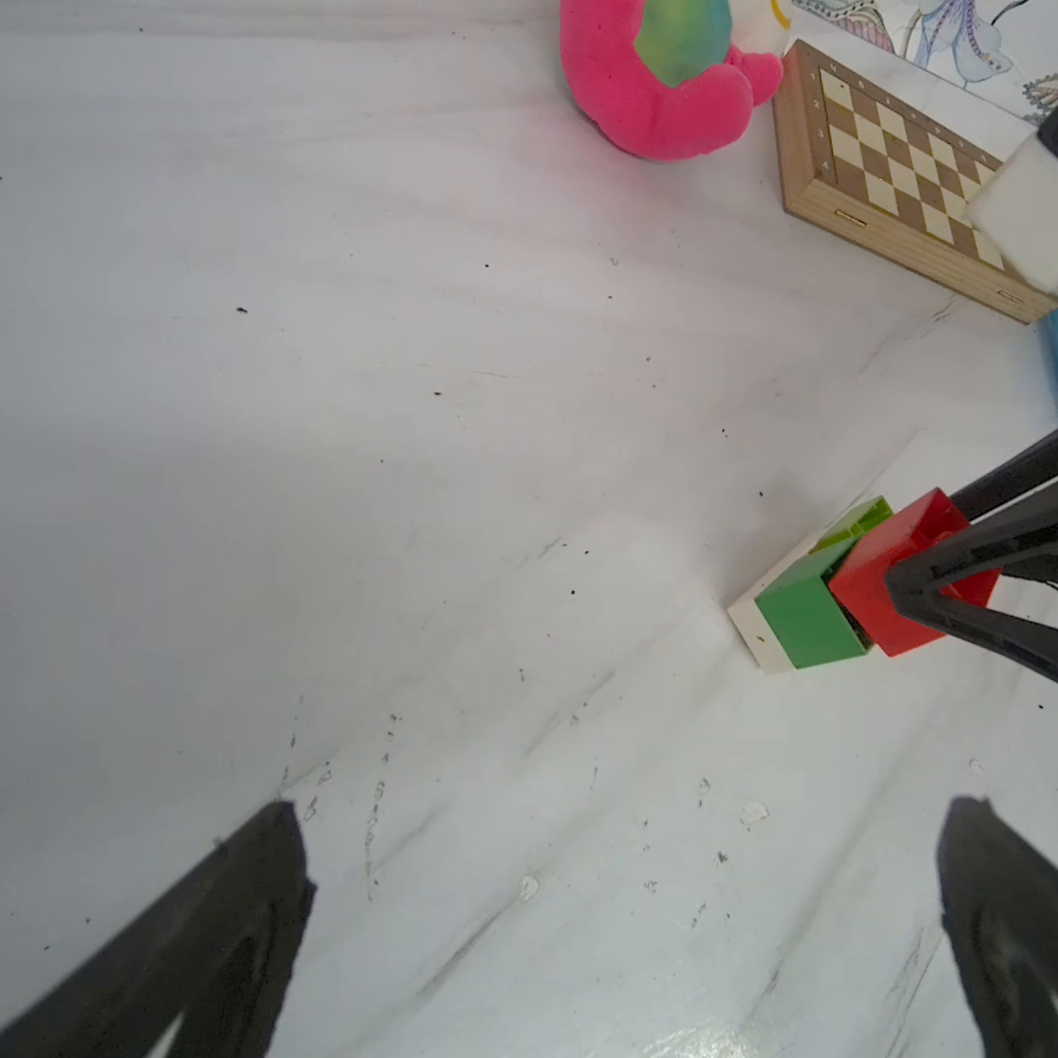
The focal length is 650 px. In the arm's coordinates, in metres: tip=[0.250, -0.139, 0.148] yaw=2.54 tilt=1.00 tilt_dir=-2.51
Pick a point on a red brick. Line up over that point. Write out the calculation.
Red brick: at (891, 570)
Spot straight below the gripper: (429, 821)
Offset right in the picture: about 0.112 m
Offset up in the picture: about 0.065 m
Picture right, in the arm's axes = (cos(yaw), sin(yaw)) = (cos(2.54), sin(2.54)) = (-0.824, 0.566)
Picture up, in the arm's axes = (-sin(yaw), cos(yaw)) = (-0.566, -0.824)
Move = offset right * picture right + offset up * picture up = 0.112 * (-0.824, 0.566) + 0.065 * (-0.566, -0.824) = (-0.129, 0.010) m
New position = tip + move = (0.250, -0.139) + (-0.129, 0.010) = (0.121, -0.129) m
Distance to move = sqrt((-0.129)^2 + 0.010^2) = 0.129 m
Lined up before moving (within 0.02 m)? 0.129 >= 0.02, so no
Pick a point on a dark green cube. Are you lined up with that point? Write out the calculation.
Dark green cube: at (807, 615)
Spot straight below the gripper: (429, 821)
Offset right in the picture: about 0.124 m
Offset up in the picture: about 0.065 m
Picture right, in the arm's axes = (cos(yaw), sin(yaw)) = (cos(2.54), sin(2.54)) = (-0.824, 0.566)
Picture up, in the arm's axes = (-sin(yaw), cos(yaw)) = (-0.566, -0.824)
Move = offset right * picture right + offset up * picture up = 0.124 * (-0.824, 0.566) + 0.065 * (-0.566, -0.824) = (-0.139, 0.017) m
New position = tip + move = (0.250, -0.139) + (-0.139, 0.017) = (0.111, -0.122) m
Distance to move = sqrt((-0.139)^2 + 0.017^2) = 0.140 m
Lined up (within 0.02 m)? 0.140 >= 0.02, so no
